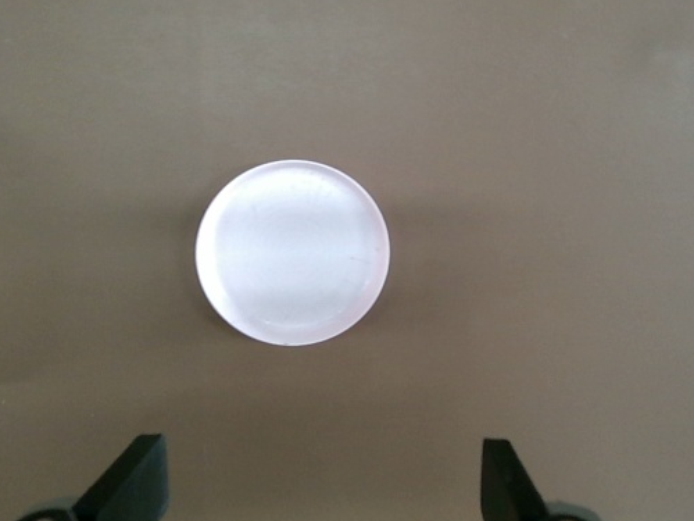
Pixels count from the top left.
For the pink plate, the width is one hundred eighty-seven millimetres.
